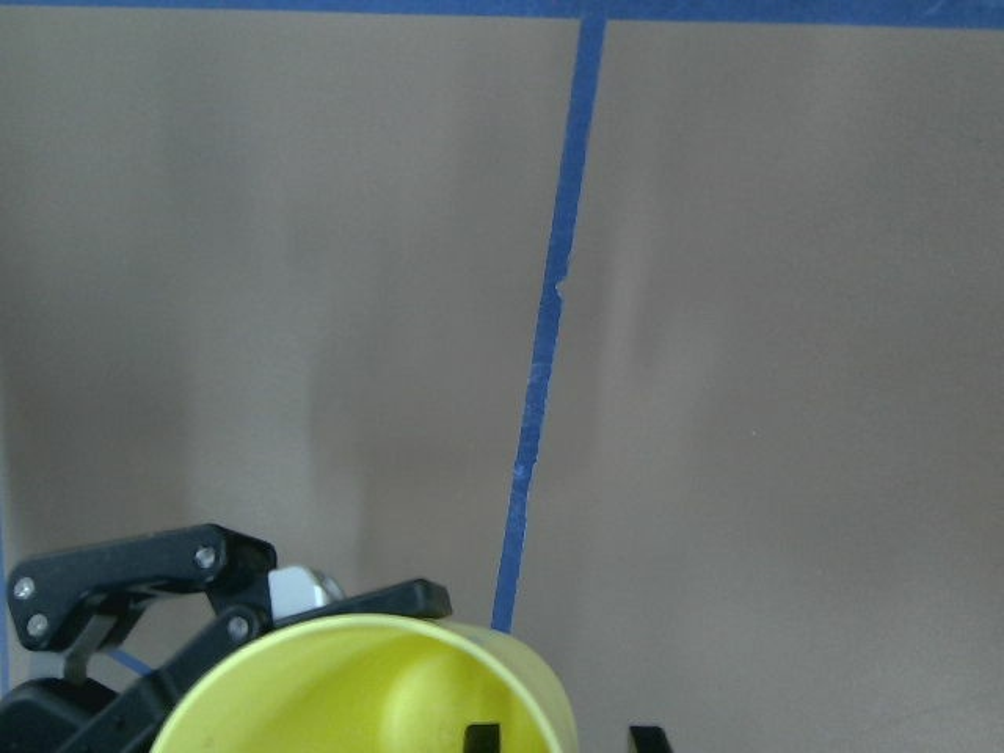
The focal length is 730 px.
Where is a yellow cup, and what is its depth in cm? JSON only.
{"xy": [353, 683], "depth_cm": 19.9}
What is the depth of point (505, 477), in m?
0.316
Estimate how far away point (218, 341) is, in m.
0.381
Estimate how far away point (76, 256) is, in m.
0.422
